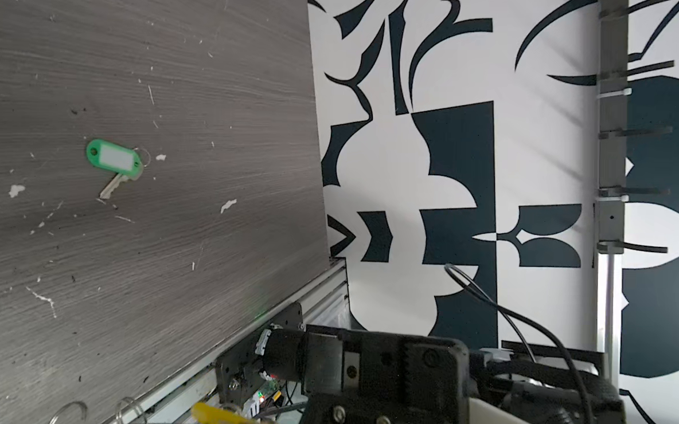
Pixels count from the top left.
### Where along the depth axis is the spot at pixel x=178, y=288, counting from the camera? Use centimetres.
It's roughly 39 cm from the lens.

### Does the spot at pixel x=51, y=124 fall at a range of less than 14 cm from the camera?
No.

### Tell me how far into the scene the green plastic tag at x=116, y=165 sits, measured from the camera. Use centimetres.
Depth: 32 cm.

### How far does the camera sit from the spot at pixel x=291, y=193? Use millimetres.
624 mm or so.

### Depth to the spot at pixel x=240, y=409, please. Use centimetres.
It's about 45 cm away.

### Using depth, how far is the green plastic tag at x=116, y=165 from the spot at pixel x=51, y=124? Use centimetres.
It comes to 6 cm.

